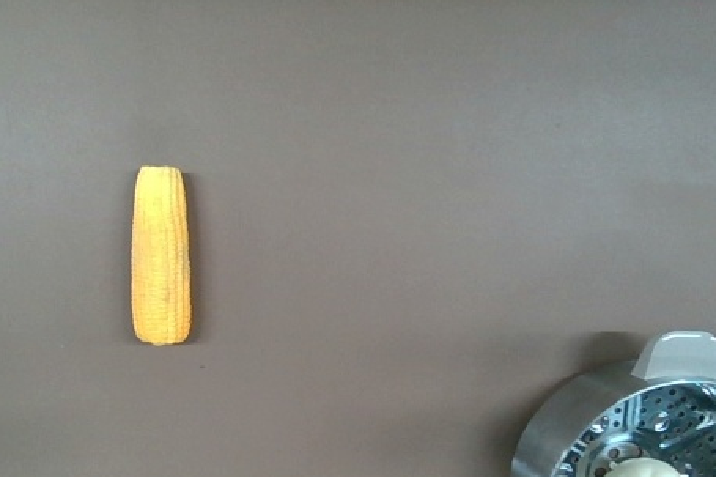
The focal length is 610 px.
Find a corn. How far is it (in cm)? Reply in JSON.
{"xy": [161, 265], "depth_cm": 51.0}
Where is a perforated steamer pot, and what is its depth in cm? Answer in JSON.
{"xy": [664, 406], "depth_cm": 59.4}
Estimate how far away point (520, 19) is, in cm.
53.0
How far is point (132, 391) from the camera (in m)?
0.58
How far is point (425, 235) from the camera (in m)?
0.56
